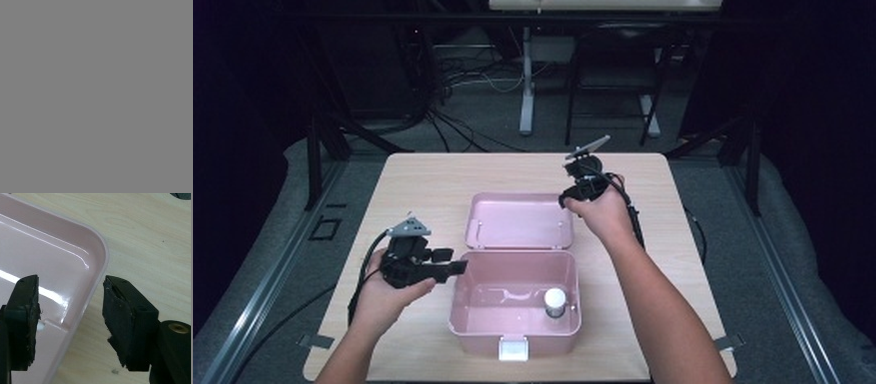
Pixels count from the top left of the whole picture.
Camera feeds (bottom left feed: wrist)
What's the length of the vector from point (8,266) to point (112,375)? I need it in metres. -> Just about 0.157 metres.
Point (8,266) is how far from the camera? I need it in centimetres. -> About 16.6 centimetres.
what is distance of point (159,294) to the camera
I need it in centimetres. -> I'd estimate 26.1 centimetres.
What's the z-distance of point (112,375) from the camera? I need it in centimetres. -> Looks like 23.9 centimetres.
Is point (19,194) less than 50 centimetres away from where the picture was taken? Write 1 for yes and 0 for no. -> 1
